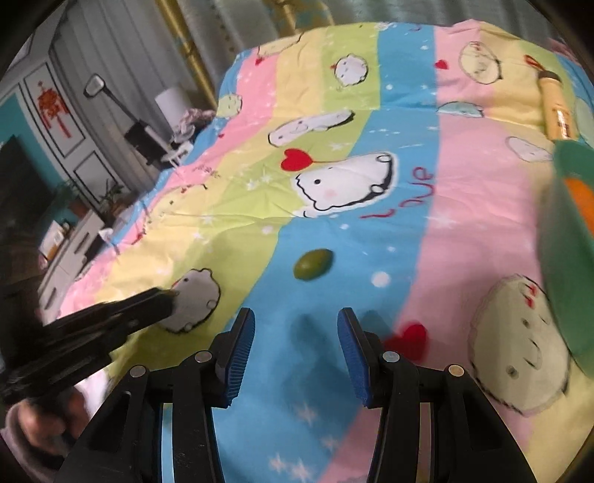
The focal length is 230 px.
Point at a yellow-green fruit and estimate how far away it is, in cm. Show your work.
Pixel: (314, 263)
Edges: (293, 272), (333, 256)
Size in the image = sqrt((333 - 293)^2 + (272 - 256)^2) = 43 px
Physical size: about 3.3 cm
Distance = focal length * physical size / size in the image = 230 * 3.3 / 43 = 17.7 cm
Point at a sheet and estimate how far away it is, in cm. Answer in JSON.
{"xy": [397, 148], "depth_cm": 23.5}
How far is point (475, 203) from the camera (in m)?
0.157
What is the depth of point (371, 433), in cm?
9.2
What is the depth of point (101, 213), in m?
1.623
